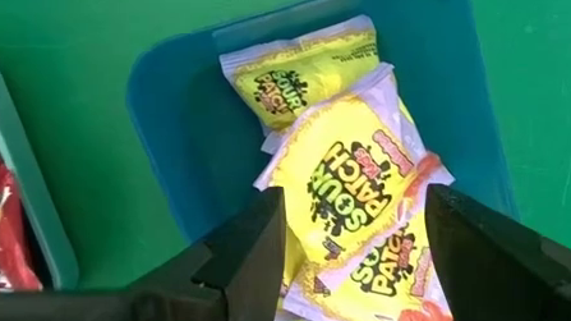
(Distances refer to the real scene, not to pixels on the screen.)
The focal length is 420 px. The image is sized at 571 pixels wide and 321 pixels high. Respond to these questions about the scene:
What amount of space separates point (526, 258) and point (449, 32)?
0.121 metres

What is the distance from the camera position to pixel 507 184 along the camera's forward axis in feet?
0.536

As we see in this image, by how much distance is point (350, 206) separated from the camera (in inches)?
6.95

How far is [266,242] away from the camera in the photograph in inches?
3.26

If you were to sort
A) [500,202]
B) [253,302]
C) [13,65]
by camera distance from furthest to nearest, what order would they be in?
[13,65] → [500,202] → [253,302]

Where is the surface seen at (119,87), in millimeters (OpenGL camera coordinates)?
(-78, 34, -199)

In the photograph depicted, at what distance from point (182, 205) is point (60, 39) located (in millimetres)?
100

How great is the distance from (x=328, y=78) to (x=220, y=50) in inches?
2.11

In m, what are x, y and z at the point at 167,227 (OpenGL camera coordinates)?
(-0.058, -0.033, -0.214)

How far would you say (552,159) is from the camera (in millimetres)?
236

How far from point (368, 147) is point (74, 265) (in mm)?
149

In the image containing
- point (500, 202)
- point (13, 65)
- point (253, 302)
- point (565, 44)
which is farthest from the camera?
point (565, 44)

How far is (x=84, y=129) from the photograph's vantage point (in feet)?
0.658

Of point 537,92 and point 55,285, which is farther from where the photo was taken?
point 537,92

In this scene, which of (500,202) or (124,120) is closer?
(500,202)

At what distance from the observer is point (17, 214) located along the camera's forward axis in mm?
163

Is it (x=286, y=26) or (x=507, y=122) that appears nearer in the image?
(x=286, y=26)

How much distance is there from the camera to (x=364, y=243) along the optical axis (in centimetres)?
18.3

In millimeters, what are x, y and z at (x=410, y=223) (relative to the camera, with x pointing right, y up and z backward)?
(61, -30, -200)

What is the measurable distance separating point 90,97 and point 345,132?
0.120m

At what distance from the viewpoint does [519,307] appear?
0.065 m

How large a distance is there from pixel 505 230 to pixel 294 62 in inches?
5.07

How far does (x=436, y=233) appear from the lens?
0.313 ft
